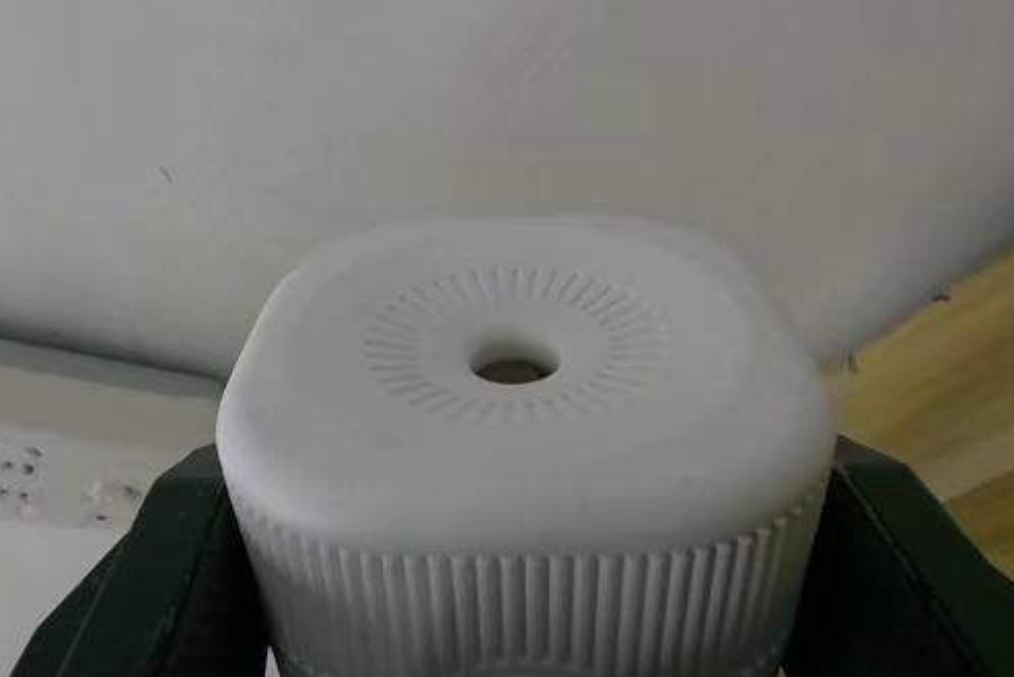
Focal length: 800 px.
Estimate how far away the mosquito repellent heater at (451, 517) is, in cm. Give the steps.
True size: about 4.9 cm
Edges: (239, 517), (817, 517)
Apparent size = 817 - 239 = 578 px
Depth = focal length * true size / apparent size = 800 * 4.9 / 578 = 6.8 cm
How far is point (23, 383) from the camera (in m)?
0.24
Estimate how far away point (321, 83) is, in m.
0.20
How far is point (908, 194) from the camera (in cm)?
23.7
